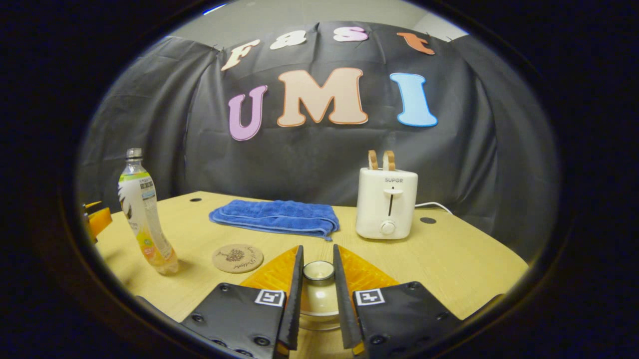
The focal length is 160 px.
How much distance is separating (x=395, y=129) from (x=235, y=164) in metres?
0.818

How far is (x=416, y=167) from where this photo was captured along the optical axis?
56.4cm

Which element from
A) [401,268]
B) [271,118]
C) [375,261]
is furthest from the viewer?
[271,118]

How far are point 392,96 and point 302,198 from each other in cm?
67.1

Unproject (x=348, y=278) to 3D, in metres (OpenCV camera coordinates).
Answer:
(0.018, 0.069, 0.083)

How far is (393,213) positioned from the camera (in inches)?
12.68

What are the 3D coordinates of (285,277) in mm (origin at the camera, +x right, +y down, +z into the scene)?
(-22, 70, 85)

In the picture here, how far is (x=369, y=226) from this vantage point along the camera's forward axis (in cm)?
34.4

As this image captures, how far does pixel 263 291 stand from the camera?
0.201ft

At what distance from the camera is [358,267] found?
0.099 meters

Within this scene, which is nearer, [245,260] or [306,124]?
[245,260]

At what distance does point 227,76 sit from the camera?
2.323ft

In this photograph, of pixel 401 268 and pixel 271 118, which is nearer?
pixel 401 268

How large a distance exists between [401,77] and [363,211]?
702mm

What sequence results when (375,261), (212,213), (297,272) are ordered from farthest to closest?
(212,213)
(375,261)
(297,272)

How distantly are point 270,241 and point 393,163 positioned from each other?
387mm

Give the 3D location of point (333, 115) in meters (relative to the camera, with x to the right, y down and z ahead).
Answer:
(0.059, -0.325, 0.615)

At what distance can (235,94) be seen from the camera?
2.337 ft

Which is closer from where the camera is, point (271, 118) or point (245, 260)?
point (245, 260)

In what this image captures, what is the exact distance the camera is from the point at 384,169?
0.452 meters

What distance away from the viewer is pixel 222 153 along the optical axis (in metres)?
0.788

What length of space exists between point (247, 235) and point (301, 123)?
1.772 ft

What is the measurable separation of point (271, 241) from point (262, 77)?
882mm
